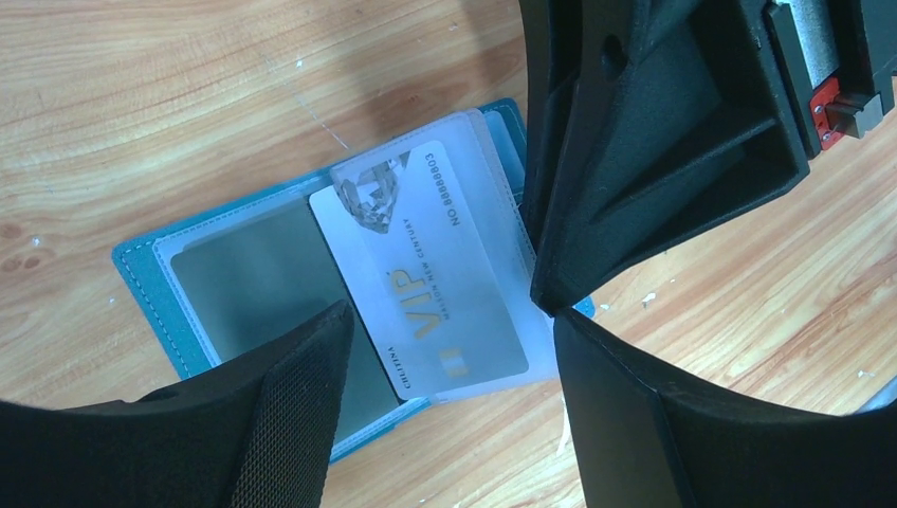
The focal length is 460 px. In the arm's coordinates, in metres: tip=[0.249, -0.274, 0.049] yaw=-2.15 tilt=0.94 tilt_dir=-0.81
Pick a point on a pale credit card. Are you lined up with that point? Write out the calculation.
Pale credit card: pixel (406, 246)
Spot straight below the gripper: (451, 314)
Offset right in the image ≈ -0.015 m
Offset up in the image ≈ 0.023 m
Image right, in the arm's axes = (cos(yaw), sin(yaw)) = (cos(-2.15), sin(-2.15)) = (-0.547, -0.837)
Image up, in the arm's axes = (-sin(yaw), cos(yaw)) = (0.837, -0.547)
Move = offset right × image right + offset up × image up = -0.015 × (-0.547, -0.837) + 0.023 × (0.837, -0.547) = (0.027, 0.000) m
Target = tip + move = (0.249, -0.274) + (0.027, 0.000) = (0.276, -0.274) m
Length of the move = √(0.027² + 0.000²) = 0.027 m
Lined up (within 0.02 m)? 0.027 ≥ 0.02, so no
